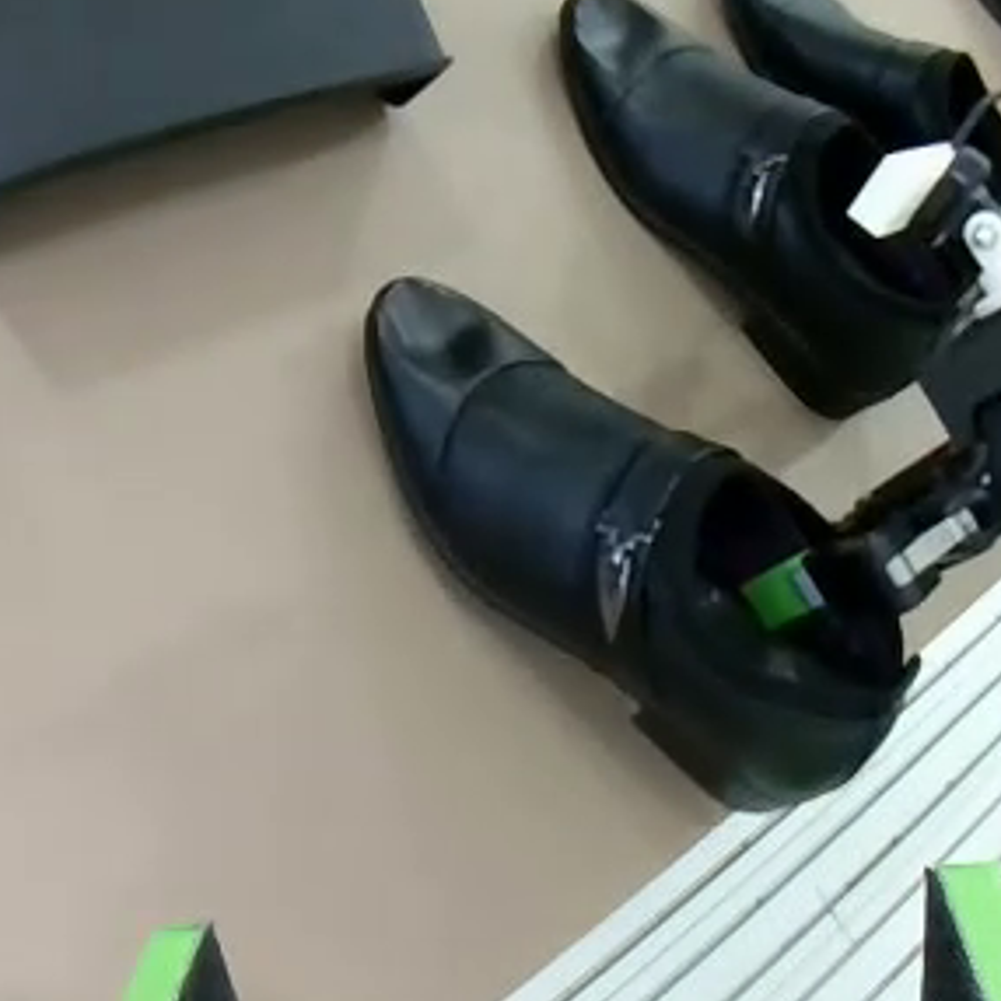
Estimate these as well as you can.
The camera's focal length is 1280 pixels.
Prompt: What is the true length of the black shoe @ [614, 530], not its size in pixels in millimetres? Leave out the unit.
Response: 267

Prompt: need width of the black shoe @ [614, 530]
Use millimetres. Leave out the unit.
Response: 97

